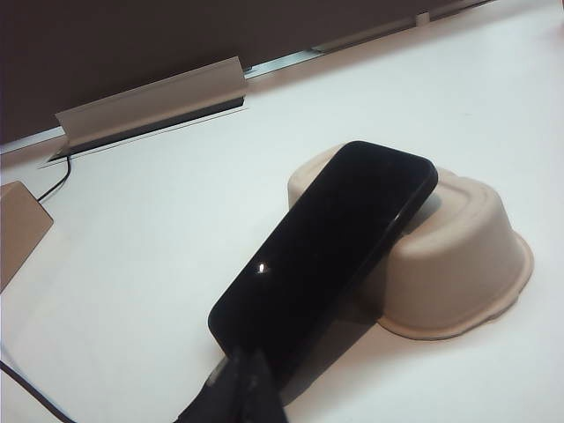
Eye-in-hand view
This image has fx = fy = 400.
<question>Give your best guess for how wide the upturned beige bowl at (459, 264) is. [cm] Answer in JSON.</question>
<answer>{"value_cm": 7.4}</answer>
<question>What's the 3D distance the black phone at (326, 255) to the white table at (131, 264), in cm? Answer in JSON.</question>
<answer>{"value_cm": 22.4}</answer>
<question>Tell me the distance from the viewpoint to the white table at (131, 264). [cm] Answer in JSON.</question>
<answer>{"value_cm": 37.7}</answer>
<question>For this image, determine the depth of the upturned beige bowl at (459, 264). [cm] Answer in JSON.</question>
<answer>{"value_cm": 21.8}</answer>
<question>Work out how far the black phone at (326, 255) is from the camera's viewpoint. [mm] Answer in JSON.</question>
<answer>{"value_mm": 232}</answer>
